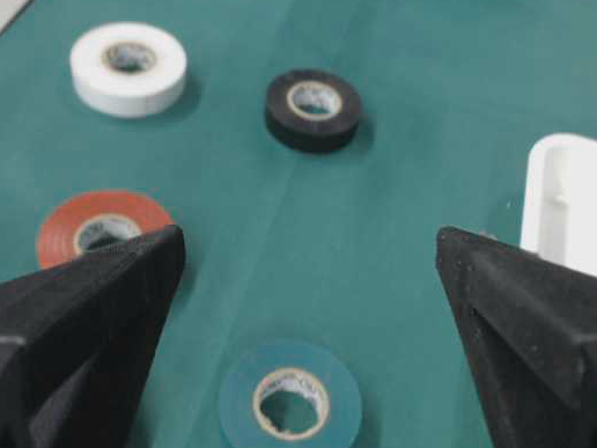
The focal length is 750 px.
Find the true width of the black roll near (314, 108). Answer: 6.2 centimetres.
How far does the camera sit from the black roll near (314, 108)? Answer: 52.0 centimetres.
